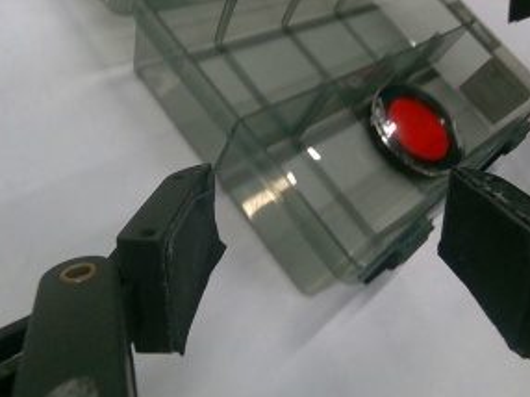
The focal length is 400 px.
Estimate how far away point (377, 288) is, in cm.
17.5
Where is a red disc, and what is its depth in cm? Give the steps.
Position in the image: (421, 132)
Opposite edges: (391, 102), (444, 155)
Size in pixels = sqrt((444 - 391)**2 + (155 - 102)**2) = 75 px
Physical size ~ 4.1 cm
Depth = focal length * physical size / size in pixels = 400 * 4.1 / 75 = 21.9 cm
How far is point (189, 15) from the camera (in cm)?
17.7
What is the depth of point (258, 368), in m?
0.141
